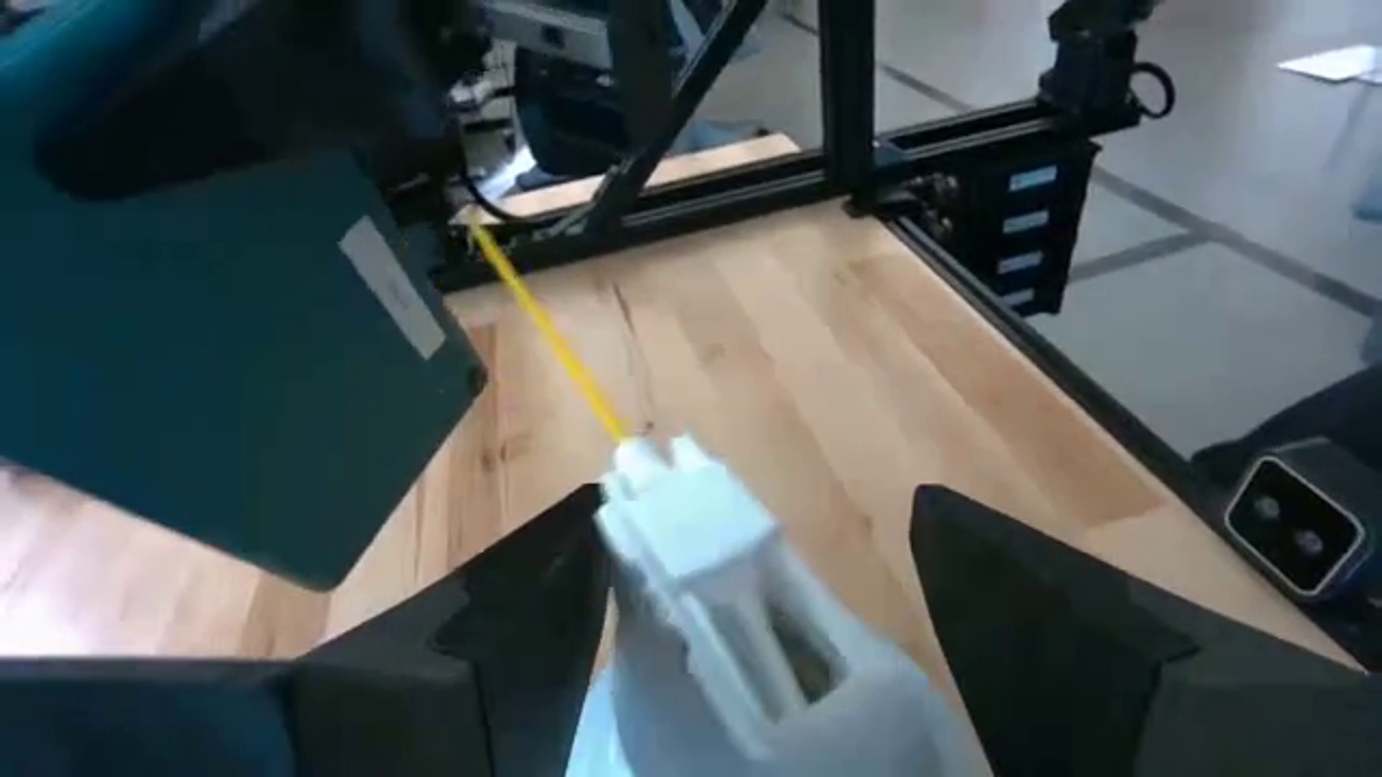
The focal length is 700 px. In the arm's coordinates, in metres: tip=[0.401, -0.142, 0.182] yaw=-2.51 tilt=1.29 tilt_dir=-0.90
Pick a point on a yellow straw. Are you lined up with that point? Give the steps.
Yellow straw: at (551, 333)
Going straight down, the gripper lands: below the image
Offset right in the image ≈ -0.139 m
Offset up in the image ≈ 0.354 m
Image right, in the arm's axes = (cos(yaw), sin(yaw)) = (cos(-2.51), sin(-2.51)) = (-0.807, -0.590)
Image up, in the arm's axes = (-sin(yaw), cos(yaw)) = (0.590, -0.807)
Move = offset right × image right + offset up × image up = -0.139 × (-0.807, -0.590) + 0.354 × (0.590, -0.807) = (0.321, -0.204) m
Goal = tip + move = (0.401, -0.142) + (0.321, -0.204) = (0.722, -0.346) m
Length of the move = √(0.321² + (-0.204)²) = 0.380 m
Lined up (within 0.02 m)? 0.380 ≥ 0.02, so no
